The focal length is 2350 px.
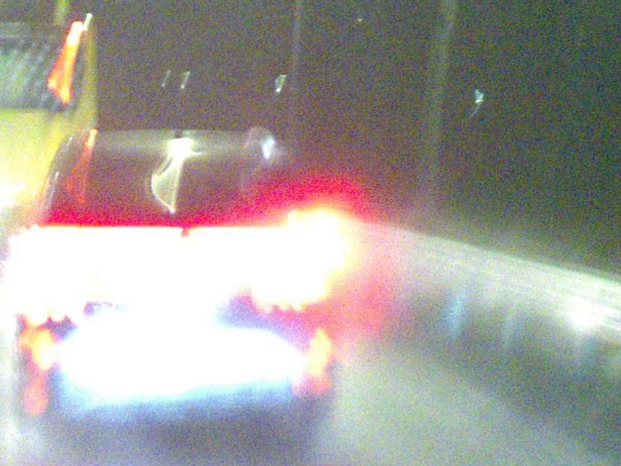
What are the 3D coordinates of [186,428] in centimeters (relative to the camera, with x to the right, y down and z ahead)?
(-60, 94, 1141)

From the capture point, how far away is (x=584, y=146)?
148ft

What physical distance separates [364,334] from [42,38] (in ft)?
64.1

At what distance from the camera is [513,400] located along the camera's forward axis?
13865 mm

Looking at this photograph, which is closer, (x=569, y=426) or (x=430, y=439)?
(x=430, y=439)

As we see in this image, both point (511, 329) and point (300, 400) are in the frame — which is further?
point (511, 329)

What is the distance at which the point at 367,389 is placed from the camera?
11552 mm

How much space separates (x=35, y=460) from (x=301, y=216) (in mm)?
1747

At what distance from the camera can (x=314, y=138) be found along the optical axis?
37.8 ft

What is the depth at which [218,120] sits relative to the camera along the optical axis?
11.5 metres

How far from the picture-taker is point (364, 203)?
11.5m

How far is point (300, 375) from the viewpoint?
11485 mm

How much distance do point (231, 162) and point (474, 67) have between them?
12093 mm

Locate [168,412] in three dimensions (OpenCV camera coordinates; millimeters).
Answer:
(-697, 873, 11499)

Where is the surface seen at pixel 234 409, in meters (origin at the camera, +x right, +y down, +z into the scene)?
(-0.37, 0.86, 11.47)

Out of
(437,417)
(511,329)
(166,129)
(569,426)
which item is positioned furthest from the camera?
(511,329)

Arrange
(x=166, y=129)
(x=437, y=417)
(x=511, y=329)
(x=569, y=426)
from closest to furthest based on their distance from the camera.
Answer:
(x=166, y=129) → (x=569, y=426) → (x=437, y=417) → (x=511, y=329)

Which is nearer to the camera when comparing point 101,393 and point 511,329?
point 101,393

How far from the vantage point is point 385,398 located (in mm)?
11584

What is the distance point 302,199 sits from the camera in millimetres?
11417

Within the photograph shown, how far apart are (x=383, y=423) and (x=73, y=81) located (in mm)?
19423

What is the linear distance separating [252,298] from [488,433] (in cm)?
208

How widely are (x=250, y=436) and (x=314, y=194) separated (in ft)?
4.01
